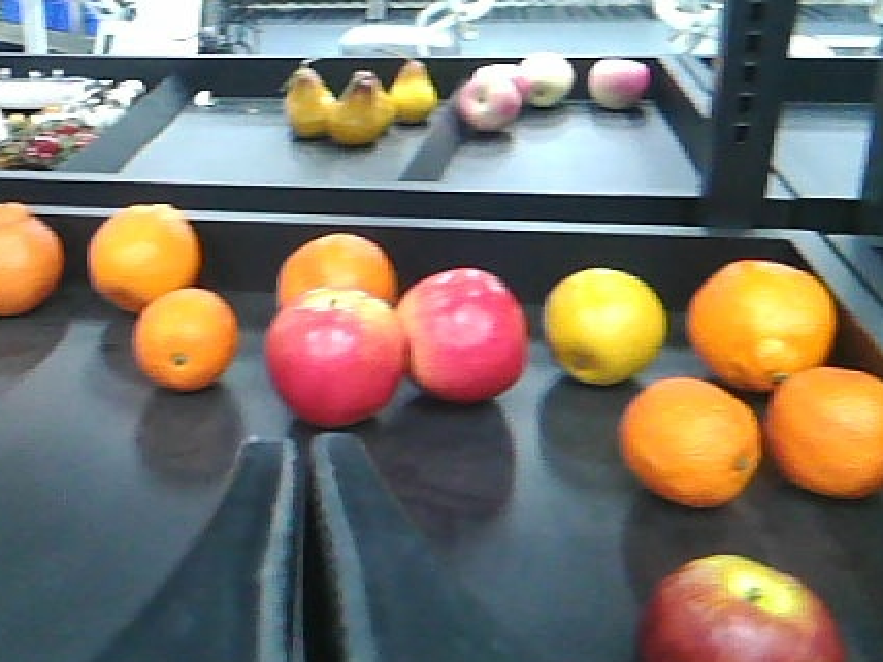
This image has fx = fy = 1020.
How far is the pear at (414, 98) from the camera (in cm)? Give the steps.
True size ~ 8.9 cm
Edges: (404, 62), (421, 120)
Size in the image = sqrt((421 - 404)**2 + (120 - 62)**2) = 60 px
Distance from the camera = focal length * true size / size in the image = 1020 * 8.9 / 60 = 151.3 cm
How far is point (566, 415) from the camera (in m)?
0.706
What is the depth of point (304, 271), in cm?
78.7
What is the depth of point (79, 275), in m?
0.949
